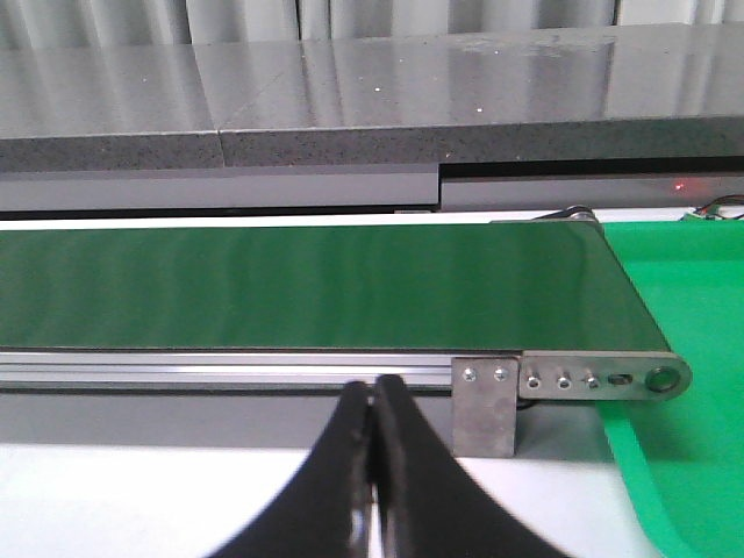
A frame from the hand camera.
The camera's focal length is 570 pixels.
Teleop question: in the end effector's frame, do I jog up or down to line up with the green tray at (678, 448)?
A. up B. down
B.
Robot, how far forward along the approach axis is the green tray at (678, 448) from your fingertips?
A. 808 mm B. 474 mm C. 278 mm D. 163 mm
D.
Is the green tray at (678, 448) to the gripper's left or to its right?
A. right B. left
A.
